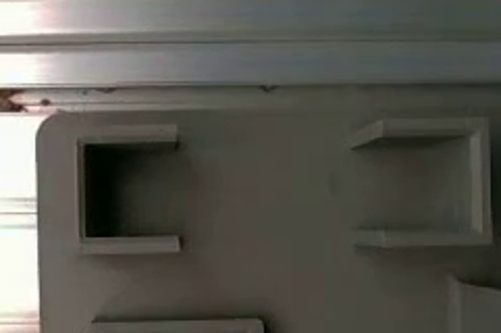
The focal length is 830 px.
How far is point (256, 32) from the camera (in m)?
0.290
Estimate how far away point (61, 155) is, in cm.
28.4
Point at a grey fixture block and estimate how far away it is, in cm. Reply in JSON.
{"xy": [437, 157], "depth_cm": 27.9}
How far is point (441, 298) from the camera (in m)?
0.284
